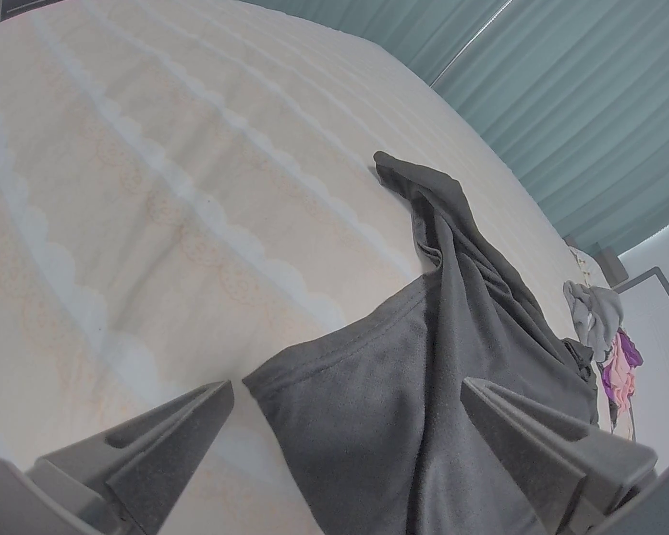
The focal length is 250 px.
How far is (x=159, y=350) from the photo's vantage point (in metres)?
0.086

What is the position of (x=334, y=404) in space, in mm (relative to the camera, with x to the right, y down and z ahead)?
(-1, 60, 101)

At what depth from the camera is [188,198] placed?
0.400 ft

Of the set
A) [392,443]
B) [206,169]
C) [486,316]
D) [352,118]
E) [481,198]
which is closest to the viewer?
[392,443]

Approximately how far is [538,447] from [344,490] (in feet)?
0.263

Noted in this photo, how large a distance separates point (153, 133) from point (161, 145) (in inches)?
0.53

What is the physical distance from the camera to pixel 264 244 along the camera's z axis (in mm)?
134

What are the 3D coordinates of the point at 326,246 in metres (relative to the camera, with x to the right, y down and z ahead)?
(-0.005, -0.013, 0.156)

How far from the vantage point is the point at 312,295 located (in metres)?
0.134

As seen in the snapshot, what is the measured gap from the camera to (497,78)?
3.284ft

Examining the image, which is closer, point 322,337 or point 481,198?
point 322,337

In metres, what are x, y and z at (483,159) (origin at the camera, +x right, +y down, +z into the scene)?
(0.445, -0.325, 0.634)

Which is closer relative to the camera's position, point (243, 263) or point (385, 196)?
point (243, 263)

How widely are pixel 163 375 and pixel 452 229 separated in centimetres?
23.3

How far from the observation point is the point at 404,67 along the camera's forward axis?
89.4 centimetres

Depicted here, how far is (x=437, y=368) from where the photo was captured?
0.451 ft

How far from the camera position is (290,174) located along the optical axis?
0.171 meters

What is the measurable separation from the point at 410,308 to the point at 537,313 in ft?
0.677

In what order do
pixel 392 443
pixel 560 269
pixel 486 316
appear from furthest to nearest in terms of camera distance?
pixel 560 269, pixel 486 316, pixel 392 443

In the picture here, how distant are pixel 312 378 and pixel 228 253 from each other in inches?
2.87

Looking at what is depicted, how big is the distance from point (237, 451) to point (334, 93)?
367 millimetres

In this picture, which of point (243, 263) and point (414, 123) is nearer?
point (243, 263)

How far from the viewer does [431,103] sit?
664 mm
